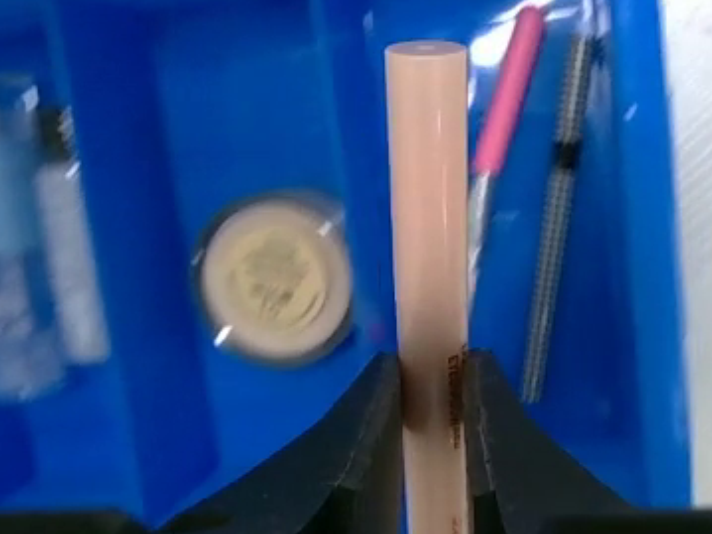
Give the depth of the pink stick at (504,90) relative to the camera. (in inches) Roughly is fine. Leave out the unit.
10
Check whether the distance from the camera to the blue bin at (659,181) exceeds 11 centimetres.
yes
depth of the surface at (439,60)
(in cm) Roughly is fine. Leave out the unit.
12
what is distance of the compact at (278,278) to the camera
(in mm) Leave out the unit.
271
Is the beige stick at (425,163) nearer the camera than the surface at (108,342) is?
yes
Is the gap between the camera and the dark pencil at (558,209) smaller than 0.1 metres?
no
